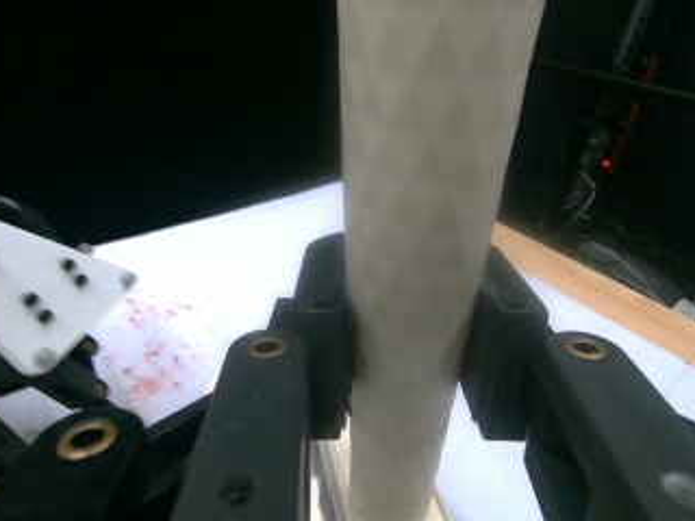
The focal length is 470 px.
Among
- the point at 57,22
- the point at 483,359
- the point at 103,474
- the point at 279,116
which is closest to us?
the point at 103,474

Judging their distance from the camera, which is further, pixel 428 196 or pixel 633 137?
pixel 633 137

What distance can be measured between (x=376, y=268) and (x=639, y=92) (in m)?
1.120

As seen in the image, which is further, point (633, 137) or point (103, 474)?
point (633, 137)

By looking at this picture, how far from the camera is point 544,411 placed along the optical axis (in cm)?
7.2

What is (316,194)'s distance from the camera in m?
0.553

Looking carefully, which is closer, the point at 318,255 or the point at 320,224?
the point at 318,255

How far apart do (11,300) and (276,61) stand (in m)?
0.919

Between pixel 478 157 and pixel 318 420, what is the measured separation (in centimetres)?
5.2

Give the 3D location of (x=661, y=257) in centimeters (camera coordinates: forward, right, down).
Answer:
(165.7, 112.8, -1.1)

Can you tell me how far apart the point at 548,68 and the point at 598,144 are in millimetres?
771

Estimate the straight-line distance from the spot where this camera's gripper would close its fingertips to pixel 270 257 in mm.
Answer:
332

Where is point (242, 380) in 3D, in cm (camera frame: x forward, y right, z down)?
(6.5, -1.4, 1.6)

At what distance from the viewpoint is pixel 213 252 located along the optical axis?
43.5 centimetres

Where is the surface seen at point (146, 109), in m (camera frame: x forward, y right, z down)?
(0.827, -0.349, -0.263)

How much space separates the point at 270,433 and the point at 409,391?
3.8 cm

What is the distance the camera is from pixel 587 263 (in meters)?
1.784

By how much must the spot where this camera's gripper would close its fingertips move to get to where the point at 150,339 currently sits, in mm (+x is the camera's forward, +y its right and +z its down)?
(222, -150, 49)

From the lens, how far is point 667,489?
1.82 inches

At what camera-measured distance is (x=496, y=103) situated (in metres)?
0.060

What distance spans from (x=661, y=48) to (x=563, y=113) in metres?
0.480

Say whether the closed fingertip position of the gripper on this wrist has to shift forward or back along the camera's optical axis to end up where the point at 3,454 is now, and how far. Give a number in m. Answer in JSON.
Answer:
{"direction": "forward", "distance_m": 0.071}

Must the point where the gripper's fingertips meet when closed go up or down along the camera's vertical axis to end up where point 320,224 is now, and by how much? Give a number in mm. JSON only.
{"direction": "up", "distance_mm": 44}

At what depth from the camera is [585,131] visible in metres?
1.671

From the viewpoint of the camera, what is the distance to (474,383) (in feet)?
0.273

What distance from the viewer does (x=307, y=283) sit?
0.086 metres

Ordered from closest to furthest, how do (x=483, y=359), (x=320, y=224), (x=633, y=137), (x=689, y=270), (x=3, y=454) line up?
(x=483, y=359) < (x=3, y=454) < (x=320, y=224) < (x=689, y=270) < (x=633, y=137)
